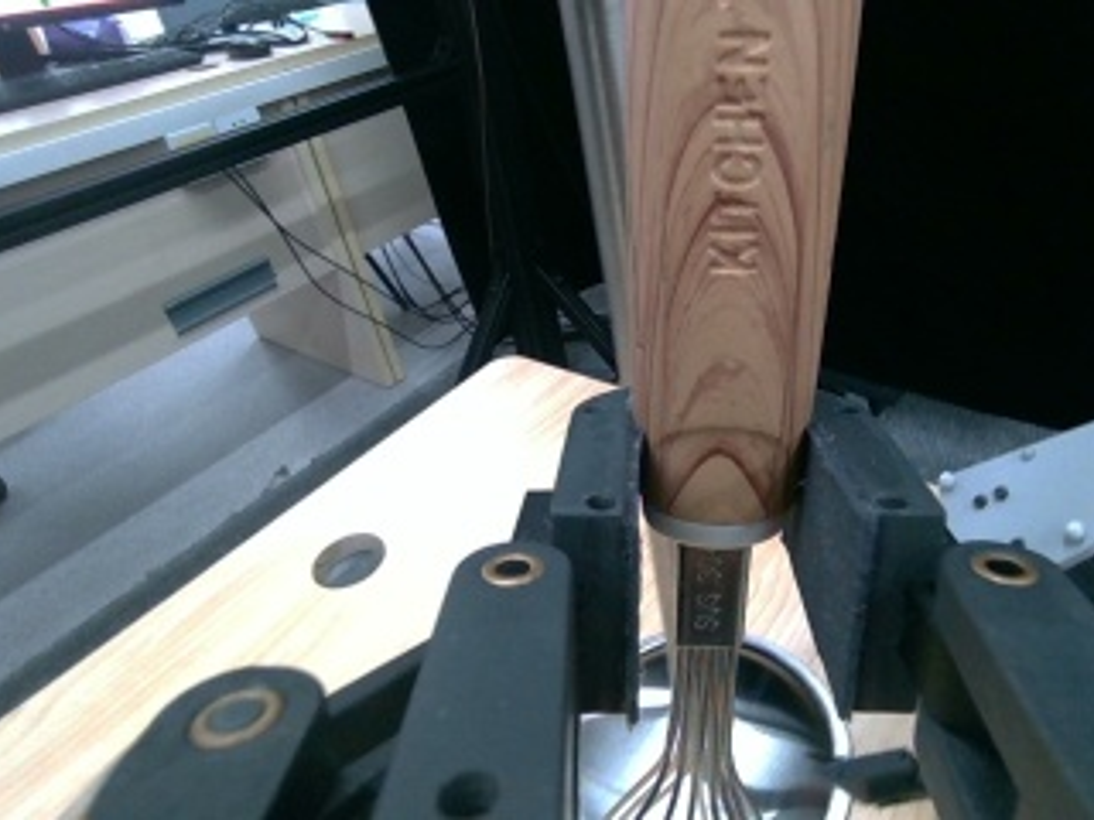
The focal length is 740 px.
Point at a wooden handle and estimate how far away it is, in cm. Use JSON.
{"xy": [743, 63], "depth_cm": 7.7}
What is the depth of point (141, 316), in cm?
127.3
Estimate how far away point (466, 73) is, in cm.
128.7
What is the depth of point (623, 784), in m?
0.35
